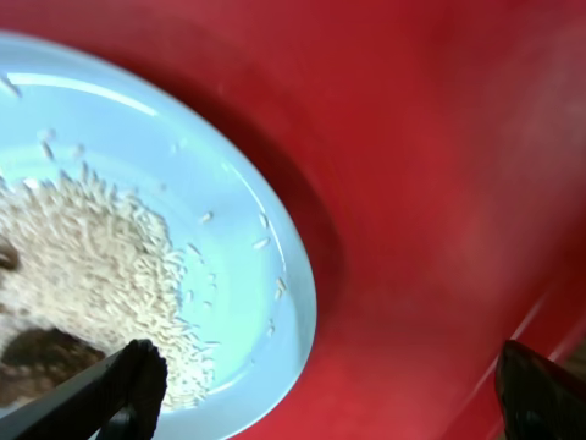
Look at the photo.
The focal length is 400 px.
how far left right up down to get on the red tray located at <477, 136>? right: 5.3 cm, up: 3.7 cm
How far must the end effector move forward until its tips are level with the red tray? 6.9 cm
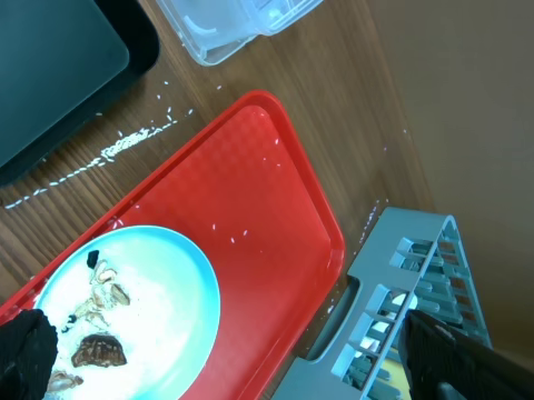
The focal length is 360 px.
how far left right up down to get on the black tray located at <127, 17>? left: 8.3 cm, up: 7.8 cm
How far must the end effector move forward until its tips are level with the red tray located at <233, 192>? 30.0 cm
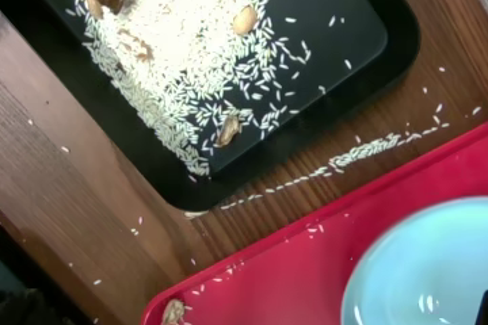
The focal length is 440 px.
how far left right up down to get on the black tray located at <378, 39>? right: 7.3 cm, up: 1.6 cm
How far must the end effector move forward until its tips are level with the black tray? 21.7 cm
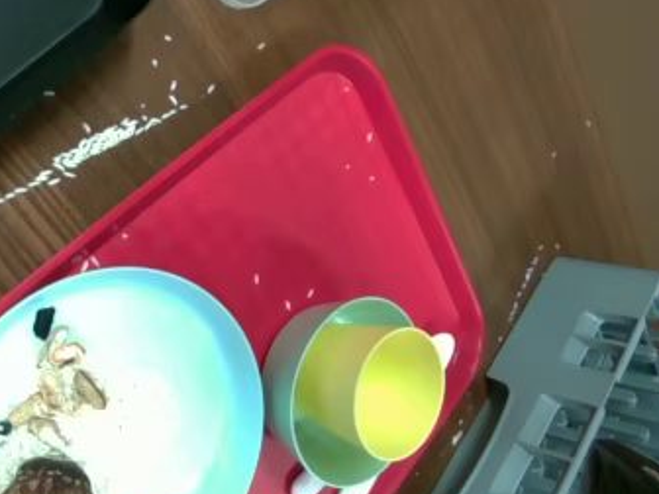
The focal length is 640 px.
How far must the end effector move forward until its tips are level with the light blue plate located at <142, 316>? 21.6 cm
